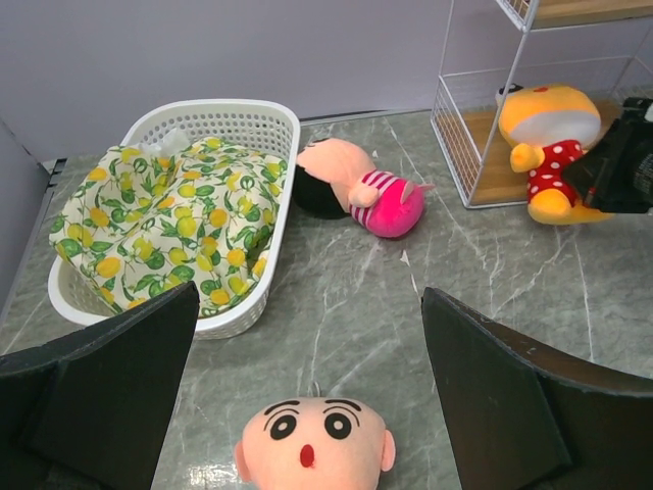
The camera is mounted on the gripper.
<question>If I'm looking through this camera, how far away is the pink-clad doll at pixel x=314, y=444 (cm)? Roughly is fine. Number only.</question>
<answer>30</answer>
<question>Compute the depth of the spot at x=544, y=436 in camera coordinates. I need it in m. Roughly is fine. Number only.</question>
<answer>0.07</answer>
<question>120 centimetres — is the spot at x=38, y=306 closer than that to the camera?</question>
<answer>Yes</answer>
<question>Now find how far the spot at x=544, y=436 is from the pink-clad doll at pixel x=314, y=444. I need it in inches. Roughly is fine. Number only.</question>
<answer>10</answer>
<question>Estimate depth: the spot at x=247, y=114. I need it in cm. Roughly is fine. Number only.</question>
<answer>58</answer>
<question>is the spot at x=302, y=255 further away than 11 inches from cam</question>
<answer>Yes</answer>
